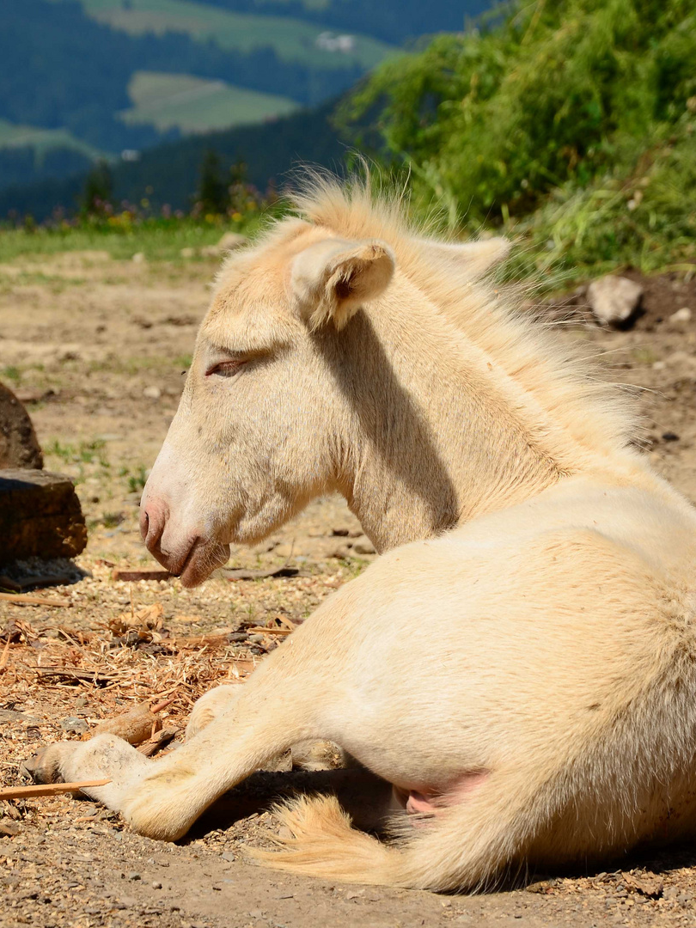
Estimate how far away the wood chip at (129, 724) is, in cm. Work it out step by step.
Edge pixels: (90, 737), (149, 709)
True size ≈ 19.7 cm
Size in the image = √((149 - 90)² + (737 - 709)²) = 65 px
Focal length ≈ 1170 px
Depth = focal length × true size / size in the image = 1170 × 19.7 / 65 = 354.6 cm
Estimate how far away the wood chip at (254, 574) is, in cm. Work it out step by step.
Edge pixels: (221, 575), (299, 571)
True size ≈ 37.5 cm
Size in the image = √((299 - 221)² + (575 - 571)²) = 78 px
Depth = focal length × true size / size in the image = 1170 × 37.5 / 78 = 562.5 cm
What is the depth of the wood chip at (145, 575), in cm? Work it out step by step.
Edge pixels: (111, 575), (172, 575)
True size ≈ 27.9 cm
Size in the image = 172 - 111 = 61 px
Depth = focal length × true size / size in the image = 1170 × 27.9 / 61 = 535.1 cm
